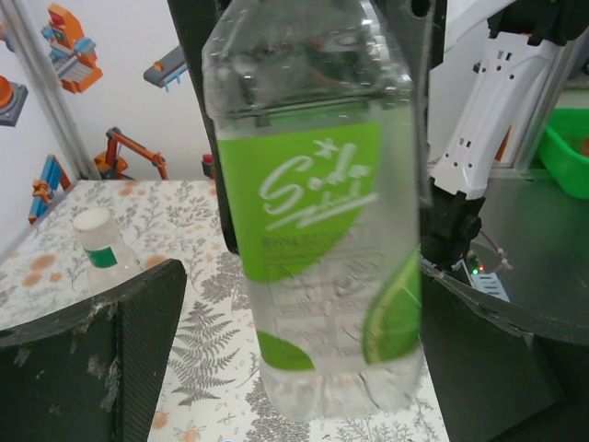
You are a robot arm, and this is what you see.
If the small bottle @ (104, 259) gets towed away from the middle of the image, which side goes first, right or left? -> left
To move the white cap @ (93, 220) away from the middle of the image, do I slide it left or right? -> left
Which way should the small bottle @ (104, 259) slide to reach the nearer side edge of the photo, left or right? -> left
